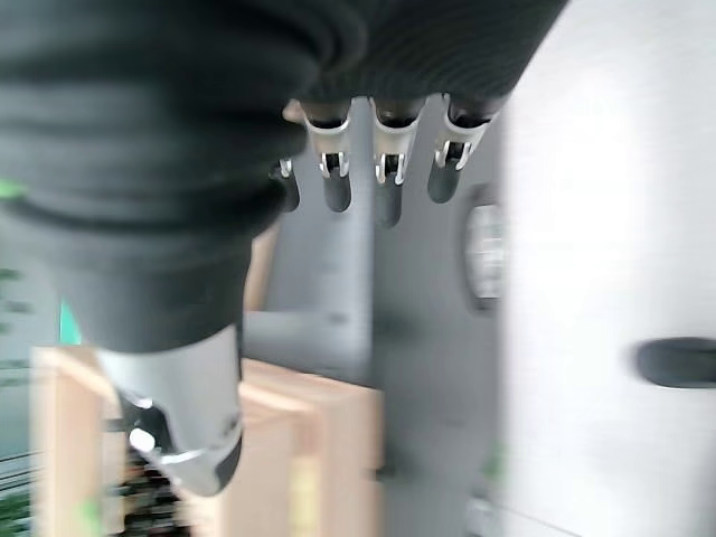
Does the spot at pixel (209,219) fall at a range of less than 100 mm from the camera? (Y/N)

Y

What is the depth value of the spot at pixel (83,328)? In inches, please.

2.4 in

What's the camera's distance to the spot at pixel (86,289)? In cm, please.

5.5 cm

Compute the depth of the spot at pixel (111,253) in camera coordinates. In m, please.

0.051 m

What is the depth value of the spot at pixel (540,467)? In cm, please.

29.3 cm

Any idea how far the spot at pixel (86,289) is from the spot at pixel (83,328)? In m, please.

0.011 m

